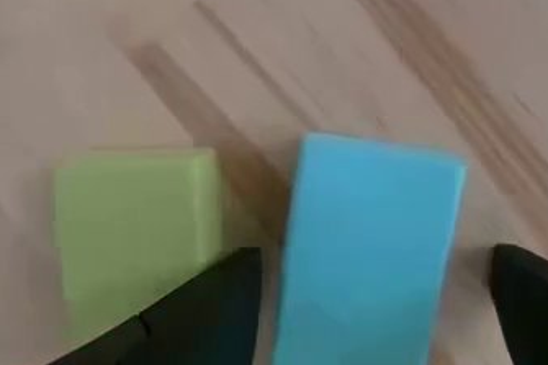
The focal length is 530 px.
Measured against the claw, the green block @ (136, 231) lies left.
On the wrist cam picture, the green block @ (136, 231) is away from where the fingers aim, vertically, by 11 millimetres up.
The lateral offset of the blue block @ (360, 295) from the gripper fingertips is 6 millimetres to the left.
